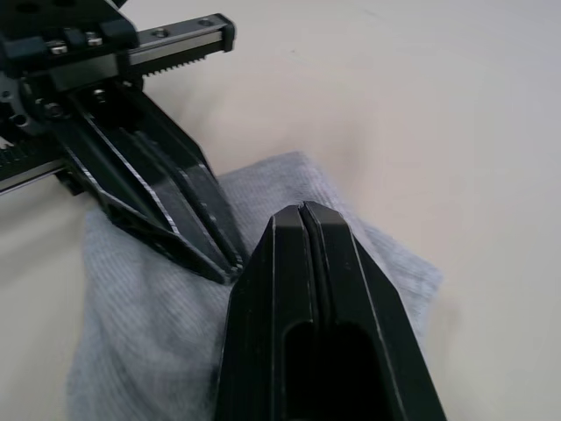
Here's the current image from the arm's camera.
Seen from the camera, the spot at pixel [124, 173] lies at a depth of 11 centimeters.
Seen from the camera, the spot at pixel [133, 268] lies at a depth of 10 centimeters.
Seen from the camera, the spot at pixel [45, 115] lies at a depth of 11 centimeters.
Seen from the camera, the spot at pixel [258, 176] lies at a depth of 13 centimeters.
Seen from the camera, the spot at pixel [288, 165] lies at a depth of 13 centimeters.
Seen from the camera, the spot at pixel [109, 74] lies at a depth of 12 centimeters.
